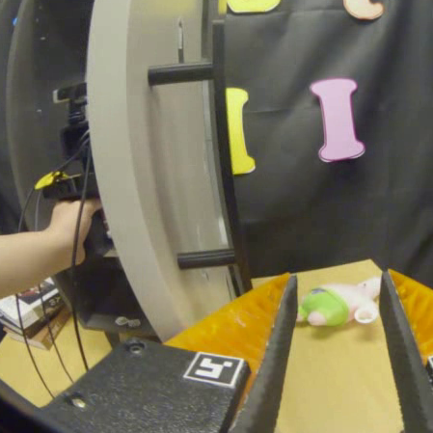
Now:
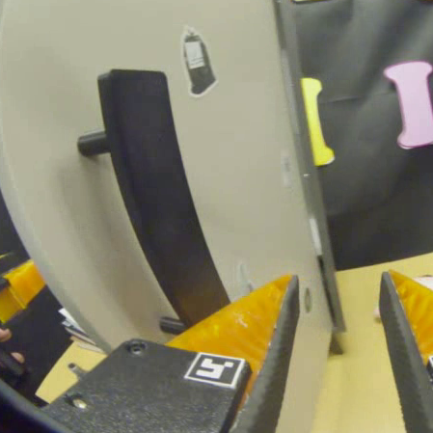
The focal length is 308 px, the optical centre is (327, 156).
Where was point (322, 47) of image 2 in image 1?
[253, 59]
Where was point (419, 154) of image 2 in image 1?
[339, 168]
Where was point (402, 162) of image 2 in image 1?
[322, 174]
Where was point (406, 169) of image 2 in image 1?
[326, 181]
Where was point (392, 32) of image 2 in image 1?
[323, 48]
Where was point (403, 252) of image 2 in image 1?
[321, 261]
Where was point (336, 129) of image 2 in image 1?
[258, 139]
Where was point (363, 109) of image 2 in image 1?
[286, 121]
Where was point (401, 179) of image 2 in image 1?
[320, 191]
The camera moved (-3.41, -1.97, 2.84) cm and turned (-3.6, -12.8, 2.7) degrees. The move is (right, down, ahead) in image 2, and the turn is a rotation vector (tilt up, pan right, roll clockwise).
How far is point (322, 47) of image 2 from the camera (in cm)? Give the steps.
Match in image 1: (253, 59)
Lens distortion: too large to triangulate
Estimated depth ≈ 91.3 cm
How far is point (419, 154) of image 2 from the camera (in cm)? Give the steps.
Match in image 1: (339, 168)
Lens distortion: small
Without the rotation = (339, 168) rotated by (3.6, 12.8, -2.7) degrees = (410, 146)
Disparity in x = 410 − 419 = -9 px, too small to triangulate
Estimated depth ≈ 97.5 cm
